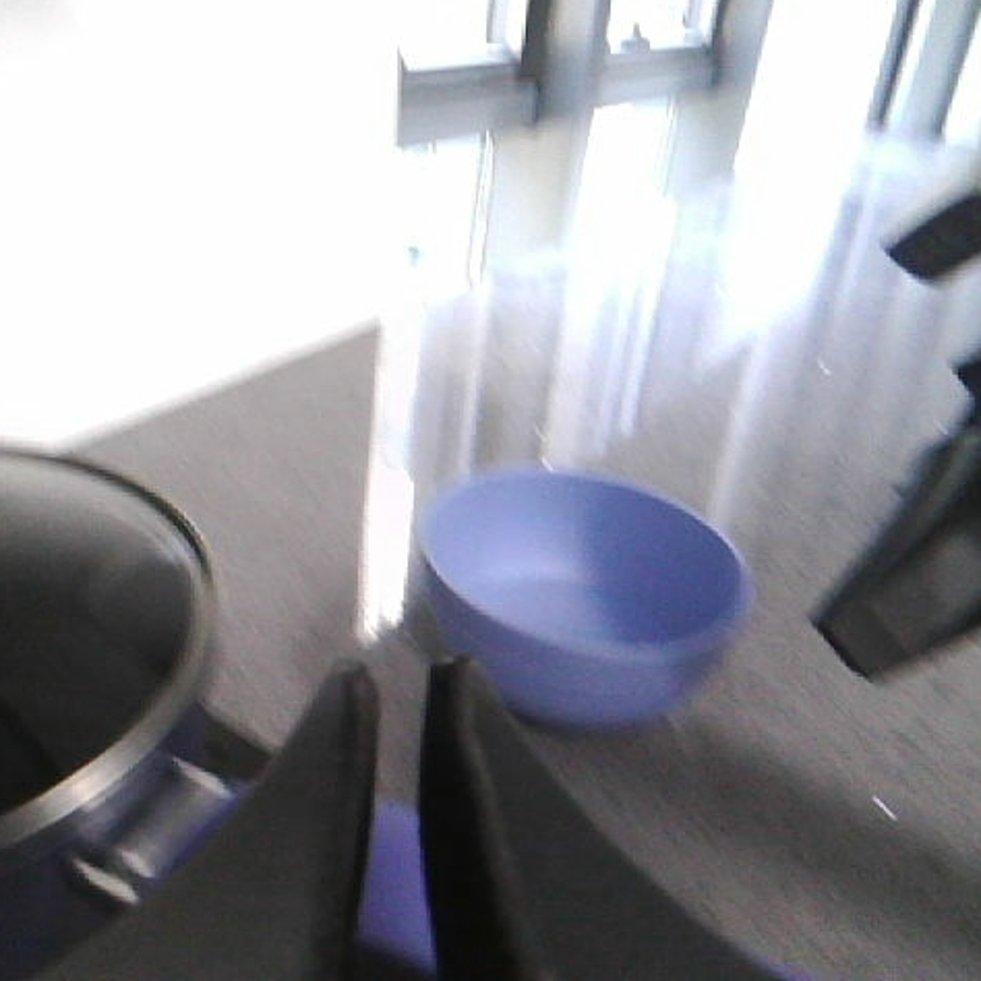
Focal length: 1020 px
Query: Would the hand remain short of the bowl near (595, 592) following a 0.2 metres forward move along its axis? (Y/N)
Result: Y.
Query: I need to center on the bowl near (595, 592). Shift left or right?
Result: Right.
